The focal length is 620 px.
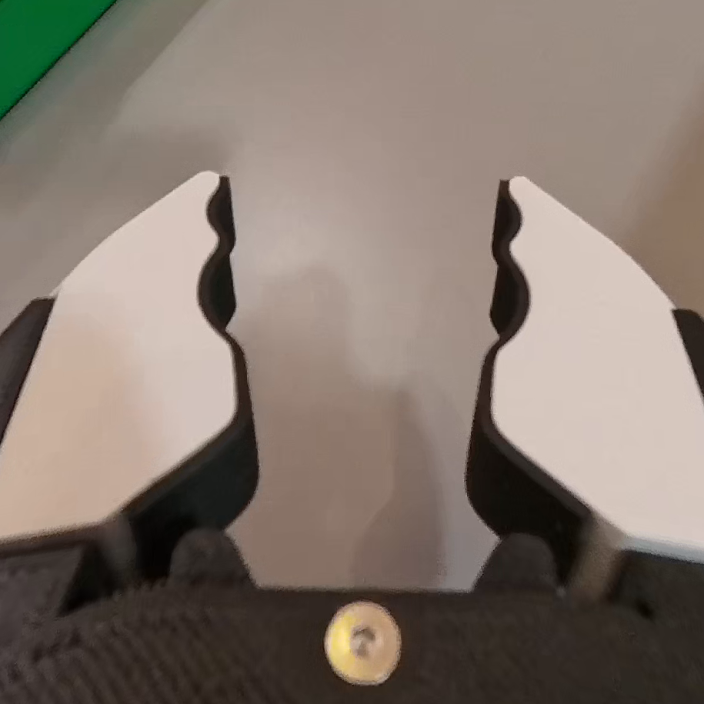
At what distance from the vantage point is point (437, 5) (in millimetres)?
265

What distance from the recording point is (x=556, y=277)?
97mm

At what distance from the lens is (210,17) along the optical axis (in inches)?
13.17

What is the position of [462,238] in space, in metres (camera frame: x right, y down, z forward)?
(0.039, -0.043, 0.214)

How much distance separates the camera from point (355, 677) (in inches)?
2.32

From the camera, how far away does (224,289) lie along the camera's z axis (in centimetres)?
10.4

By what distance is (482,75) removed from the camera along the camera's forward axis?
238 mm

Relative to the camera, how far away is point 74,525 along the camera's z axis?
0.226 ft

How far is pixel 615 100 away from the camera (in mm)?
210

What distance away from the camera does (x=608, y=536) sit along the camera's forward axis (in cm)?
6.8
